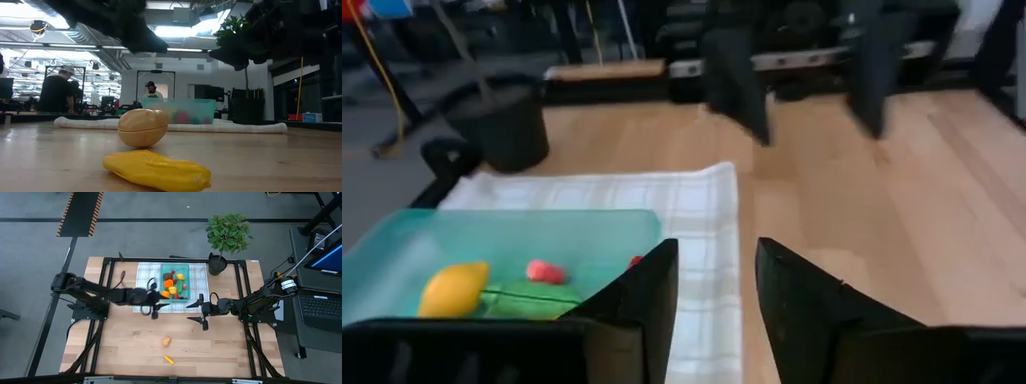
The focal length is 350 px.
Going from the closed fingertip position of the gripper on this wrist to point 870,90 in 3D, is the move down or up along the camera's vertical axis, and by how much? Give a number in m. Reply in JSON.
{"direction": "up", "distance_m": 0.078}

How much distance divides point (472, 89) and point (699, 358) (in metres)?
0.442

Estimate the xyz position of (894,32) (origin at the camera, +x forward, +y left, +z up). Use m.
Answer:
(0.207, -0.125, 0.099)

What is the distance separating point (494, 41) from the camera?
9.893ft

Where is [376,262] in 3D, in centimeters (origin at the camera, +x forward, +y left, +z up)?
(30.0, 27.2, -5.9)

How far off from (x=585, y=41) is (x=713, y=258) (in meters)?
2.283

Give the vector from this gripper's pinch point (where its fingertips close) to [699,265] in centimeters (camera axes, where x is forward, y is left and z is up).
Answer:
(20.4, -0.1, -4.4)

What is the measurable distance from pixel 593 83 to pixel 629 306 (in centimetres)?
61.8

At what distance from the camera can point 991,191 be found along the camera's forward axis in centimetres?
35.4

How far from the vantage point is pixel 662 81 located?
0.598 metres

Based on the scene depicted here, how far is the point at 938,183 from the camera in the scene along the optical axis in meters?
0.370

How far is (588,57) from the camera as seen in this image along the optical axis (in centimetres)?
227.8

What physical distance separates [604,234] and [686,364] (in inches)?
4.89

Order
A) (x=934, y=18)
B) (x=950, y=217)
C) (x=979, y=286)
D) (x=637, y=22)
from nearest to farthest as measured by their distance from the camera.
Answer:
(x=934, y=18) < (x=979, y=286) < (x=950, y=217) < (x=637, y=22)

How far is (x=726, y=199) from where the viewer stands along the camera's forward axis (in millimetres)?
365

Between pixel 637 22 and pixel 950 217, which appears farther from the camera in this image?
pixel 637 22

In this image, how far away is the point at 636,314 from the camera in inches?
2.45

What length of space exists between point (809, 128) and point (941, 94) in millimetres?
220

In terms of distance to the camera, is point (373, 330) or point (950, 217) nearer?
point (373, 330)

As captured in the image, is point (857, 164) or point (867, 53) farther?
point (857, 164)

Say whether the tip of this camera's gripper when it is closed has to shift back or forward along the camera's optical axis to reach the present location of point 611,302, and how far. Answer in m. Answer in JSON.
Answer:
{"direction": "back", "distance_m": 0.044}

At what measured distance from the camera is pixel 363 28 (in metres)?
1.713

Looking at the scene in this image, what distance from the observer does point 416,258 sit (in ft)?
1.089

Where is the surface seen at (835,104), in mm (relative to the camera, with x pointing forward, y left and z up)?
(513, -220, 136)

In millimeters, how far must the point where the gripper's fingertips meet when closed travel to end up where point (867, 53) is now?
172

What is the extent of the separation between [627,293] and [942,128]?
518 mm

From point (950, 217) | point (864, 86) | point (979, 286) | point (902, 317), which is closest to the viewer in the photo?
point (902, 317)
